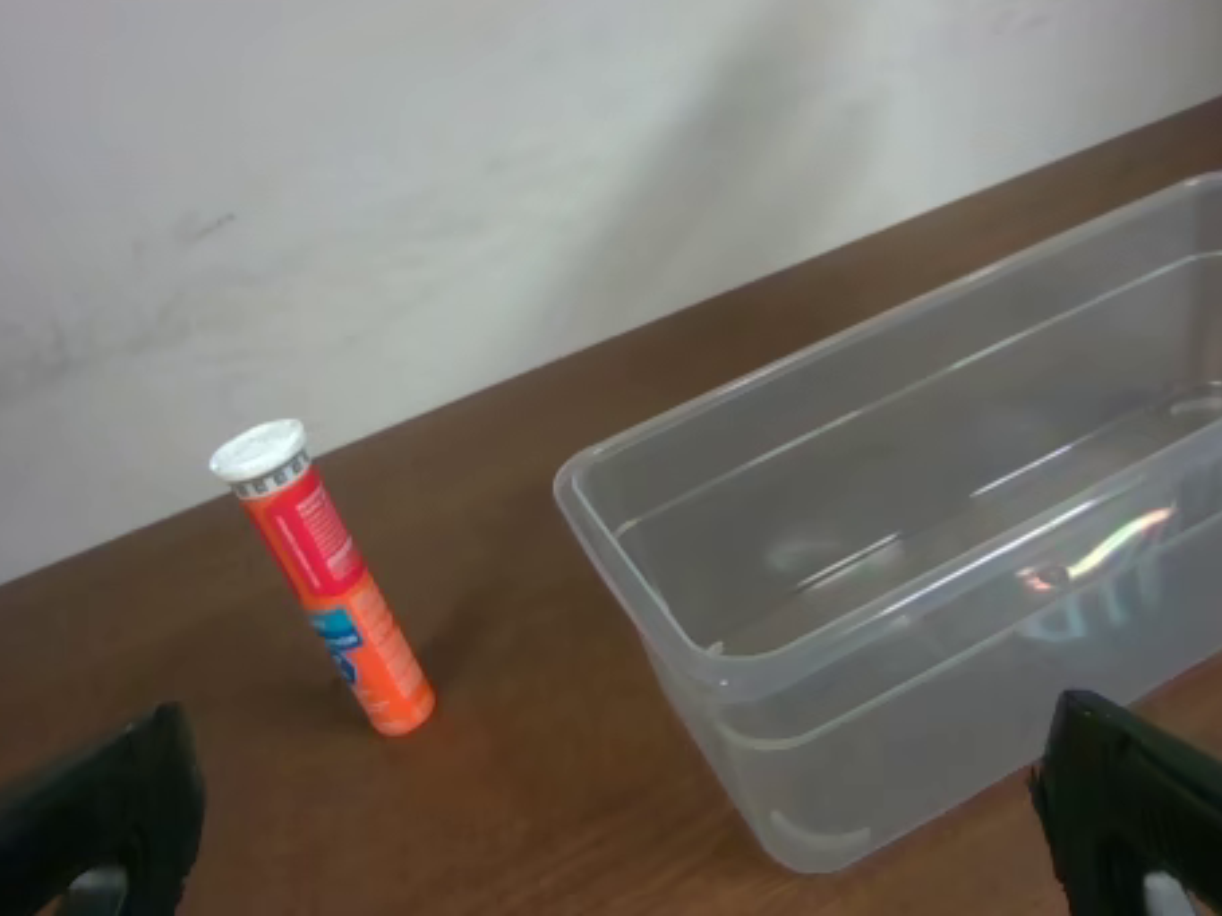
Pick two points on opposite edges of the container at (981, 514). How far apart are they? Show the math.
Actual size ≈ 15.6 cm
Opposite edges: (978, 271), (1190, 664)
Size in the image = √((1190 − 978)² + (664 − 271)²) = 447 px
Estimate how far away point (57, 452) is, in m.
0.558
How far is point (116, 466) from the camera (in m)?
0.573
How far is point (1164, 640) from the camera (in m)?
0.272
